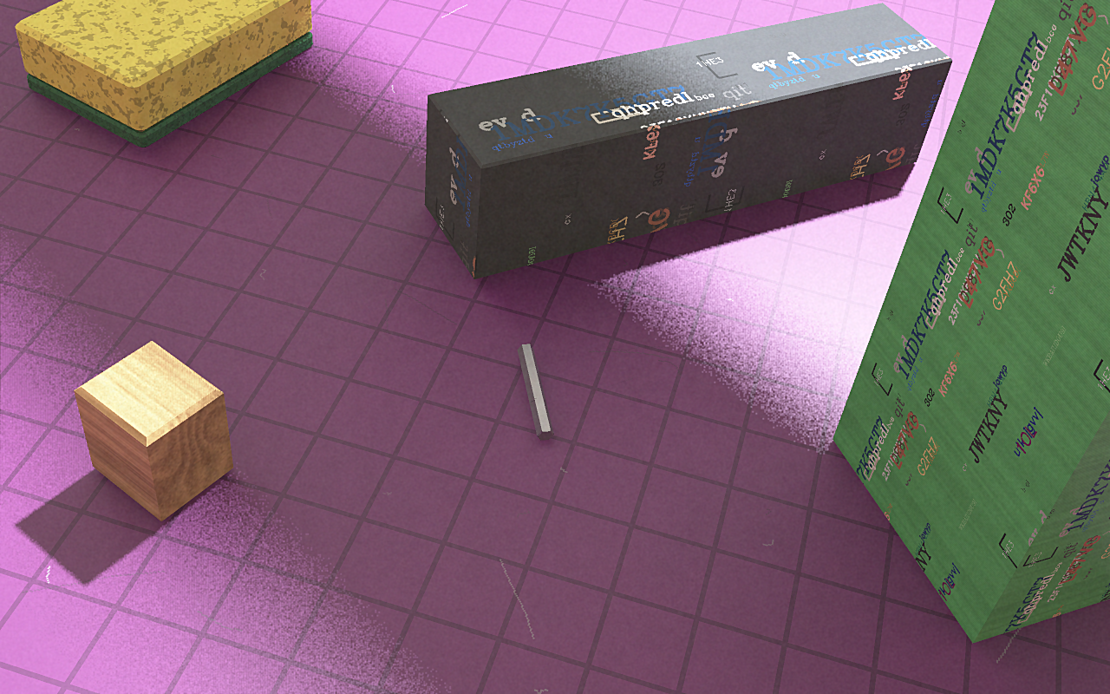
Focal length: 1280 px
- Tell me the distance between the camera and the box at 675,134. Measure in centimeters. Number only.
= 40.9
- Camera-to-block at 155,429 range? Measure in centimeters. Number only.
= 31.4
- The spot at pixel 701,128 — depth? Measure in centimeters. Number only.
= 41.3
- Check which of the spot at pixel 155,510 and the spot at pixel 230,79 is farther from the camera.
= spot at pixel 230,79
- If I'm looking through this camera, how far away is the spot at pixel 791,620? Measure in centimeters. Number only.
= 33.1
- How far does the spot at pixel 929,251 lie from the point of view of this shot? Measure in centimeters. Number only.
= 31.5
